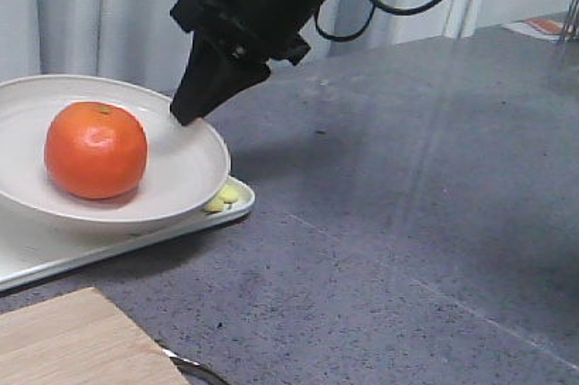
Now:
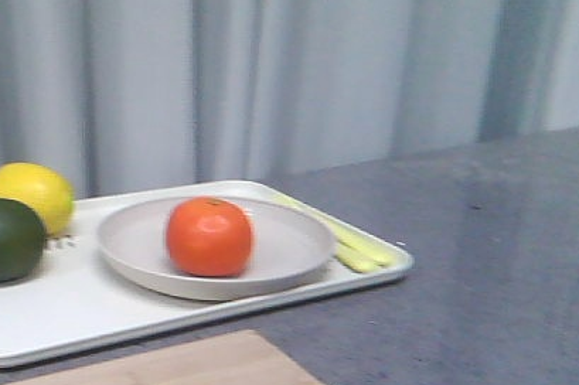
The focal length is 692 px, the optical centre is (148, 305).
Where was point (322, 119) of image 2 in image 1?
[173, 35]
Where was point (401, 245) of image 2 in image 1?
[244, 179]
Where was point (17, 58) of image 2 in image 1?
out of view
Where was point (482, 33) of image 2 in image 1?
out of view
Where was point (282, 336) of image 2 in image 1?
[124, 288]
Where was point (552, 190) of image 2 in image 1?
[393, 110]
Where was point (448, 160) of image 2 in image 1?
[298, 78]
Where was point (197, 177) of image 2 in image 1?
hidden
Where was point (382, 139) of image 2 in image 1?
hidden
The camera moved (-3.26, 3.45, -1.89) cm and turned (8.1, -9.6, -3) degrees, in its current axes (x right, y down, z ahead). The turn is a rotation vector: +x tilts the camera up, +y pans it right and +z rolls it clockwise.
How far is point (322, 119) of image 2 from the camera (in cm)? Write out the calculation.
In image 1: (173, 35)
Lens distortion: small
Without the rotation = (173, 35) rotated by (-8.1, 9.6, 3) degrees = (299, 143)
Disparity in y = 143 − 119 = 24 px
Pixels from centre = 143 − 305 = -162 px
Depth = (focal length × move down − pixels from centre × move ahead) / disparity = (692 × 3.45 − (-162) × (-1.89)) / 24 = (2387.4 − 306.18) / 24 = 2081.22 / 24 = 86.7 cm
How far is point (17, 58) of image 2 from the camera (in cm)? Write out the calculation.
In image 1: out of view, so can't triangulate
Depth by eye ≈ 67.7 cm
